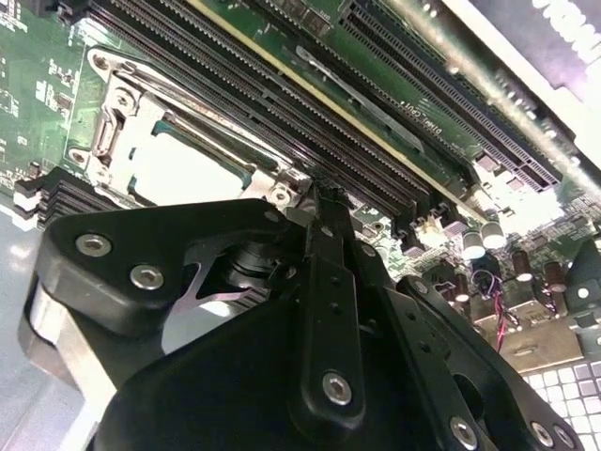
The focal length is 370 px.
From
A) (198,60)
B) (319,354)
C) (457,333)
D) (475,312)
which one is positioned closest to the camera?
(319,354)

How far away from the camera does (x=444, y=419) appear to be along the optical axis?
6.4 cm

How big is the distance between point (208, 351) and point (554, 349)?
15.7 centimetres

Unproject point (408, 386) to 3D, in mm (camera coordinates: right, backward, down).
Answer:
(21, -73, 32)

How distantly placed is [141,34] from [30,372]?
161 mm

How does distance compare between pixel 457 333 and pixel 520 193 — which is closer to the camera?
pixel 457 333

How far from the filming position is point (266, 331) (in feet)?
0.249

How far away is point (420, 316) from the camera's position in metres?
0.093

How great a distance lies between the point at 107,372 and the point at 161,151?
4.06 inches

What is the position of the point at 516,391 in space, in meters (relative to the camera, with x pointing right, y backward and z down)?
(0.049, -0.084, 0.038)

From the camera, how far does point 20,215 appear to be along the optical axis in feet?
0.606

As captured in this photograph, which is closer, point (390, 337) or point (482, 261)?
point (390, 337)

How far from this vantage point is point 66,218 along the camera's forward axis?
2.86 inches

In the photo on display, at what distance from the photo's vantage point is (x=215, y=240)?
0.305 feet

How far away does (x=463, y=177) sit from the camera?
0.415ft

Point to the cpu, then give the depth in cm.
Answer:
(183, 169), 15.2 cm

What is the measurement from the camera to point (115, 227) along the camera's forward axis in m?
0.077

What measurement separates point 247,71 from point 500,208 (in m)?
0.109
